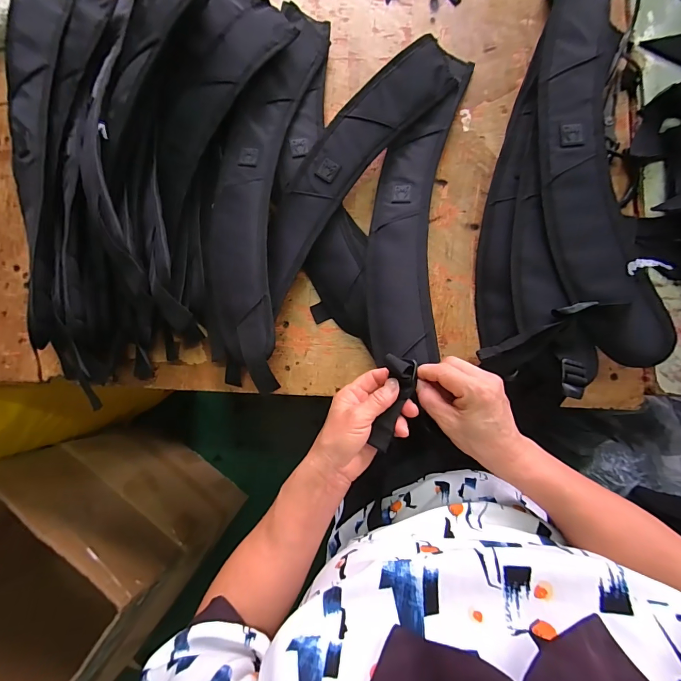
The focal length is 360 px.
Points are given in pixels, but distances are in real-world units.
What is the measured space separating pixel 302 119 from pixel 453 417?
419 millimetres

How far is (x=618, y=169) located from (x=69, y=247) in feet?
2.140

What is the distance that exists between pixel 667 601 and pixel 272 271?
43.9cm

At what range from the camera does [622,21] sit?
1.498 feet

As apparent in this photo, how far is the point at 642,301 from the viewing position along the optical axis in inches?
14.08

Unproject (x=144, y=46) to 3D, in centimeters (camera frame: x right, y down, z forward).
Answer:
(-21.4, -32.1, 39.2)

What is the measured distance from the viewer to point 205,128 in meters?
0.430

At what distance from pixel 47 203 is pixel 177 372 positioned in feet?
0.812

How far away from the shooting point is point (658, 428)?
2.203ft

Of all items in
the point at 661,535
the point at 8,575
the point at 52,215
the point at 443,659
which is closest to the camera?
the point at 443,659

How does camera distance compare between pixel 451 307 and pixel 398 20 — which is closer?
pixel 451 307

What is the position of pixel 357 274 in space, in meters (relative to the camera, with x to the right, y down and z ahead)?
(0.020, -0.081, 0.437)

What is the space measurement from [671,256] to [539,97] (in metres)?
0.241

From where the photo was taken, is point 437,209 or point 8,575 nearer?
point 437,209

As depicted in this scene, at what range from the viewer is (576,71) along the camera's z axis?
402 mm

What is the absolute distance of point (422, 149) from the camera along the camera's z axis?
455 mm

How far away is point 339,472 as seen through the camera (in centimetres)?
34.0

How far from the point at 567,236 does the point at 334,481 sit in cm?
35.6

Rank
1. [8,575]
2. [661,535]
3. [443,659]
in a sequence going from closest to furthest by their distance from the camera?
[443,659] < [661,535] < [8,575]

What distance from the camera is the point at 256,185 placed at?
0.438 meters

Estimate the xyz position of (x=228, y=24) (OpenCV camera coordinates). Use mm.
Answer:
(-138, -391, 444)

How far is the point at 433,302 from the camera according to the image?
0.456 m

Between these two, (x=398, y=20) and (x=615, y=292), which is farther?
(x=398, y=20)
